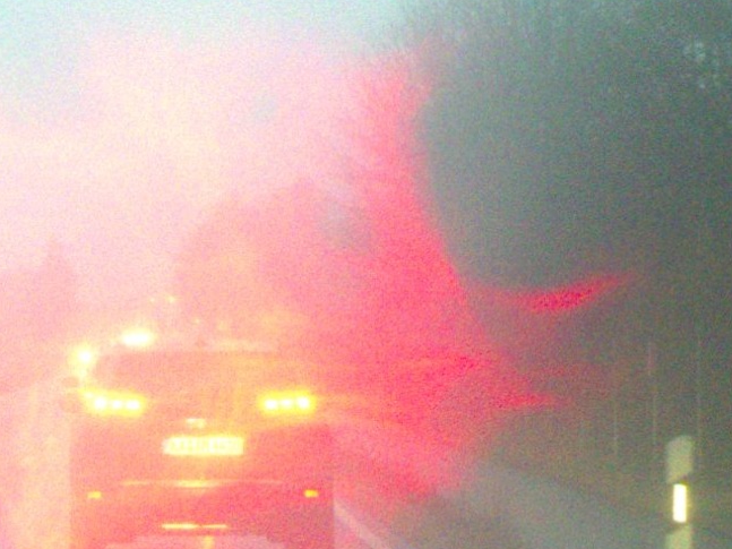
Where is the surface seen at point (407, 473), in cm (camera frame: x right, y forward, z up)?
(27, 2466, -126)

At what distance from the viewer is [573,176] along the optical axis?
53.6 metres

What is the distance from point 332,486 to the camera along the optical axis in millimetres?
24554

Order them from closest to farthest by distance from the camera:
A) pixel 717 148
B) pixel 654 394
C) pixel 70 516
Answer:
pixel 654 394 → pixel 70 516 → pixel 717 148

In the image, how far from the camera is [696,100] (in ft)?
173

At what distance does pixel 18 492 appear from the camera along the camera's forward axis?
2442 centimetres

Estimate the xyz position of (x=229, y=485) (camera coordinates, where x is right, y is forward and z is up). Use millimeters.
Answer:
(-859, 24377, -1318)

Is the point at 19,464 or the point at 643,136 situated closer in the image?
the point at 19,464

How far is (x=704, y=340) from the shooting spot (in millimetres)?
19351

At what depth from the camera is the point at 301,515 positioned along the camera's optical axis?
24.6 meters

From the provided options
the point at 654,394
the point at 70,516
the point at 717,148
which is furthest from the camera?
the point at 717,148

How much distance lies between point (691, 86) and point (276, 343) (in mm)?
27719

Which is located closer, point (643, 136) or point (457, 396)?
point (457, 396)

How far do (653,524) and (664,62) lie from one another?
3609 cm

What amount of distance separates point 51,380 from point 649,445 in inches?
237

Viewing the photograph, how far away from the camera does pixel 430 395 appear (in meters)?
24.4

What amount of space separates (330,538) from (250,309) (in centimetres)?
153

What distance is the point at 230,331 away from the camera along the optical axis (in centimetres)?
2445

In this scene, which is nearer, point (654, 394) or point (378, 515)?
point (654, 394)

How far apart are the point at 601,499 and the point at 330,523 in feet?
17.5

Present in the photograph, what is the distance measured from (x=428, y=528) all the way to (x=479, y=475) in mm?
465

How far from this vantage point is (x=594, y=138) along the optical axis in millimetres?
53617

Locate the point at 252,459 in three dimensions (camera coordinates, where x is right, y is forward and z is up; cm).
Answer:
(-71, 2445, -116)
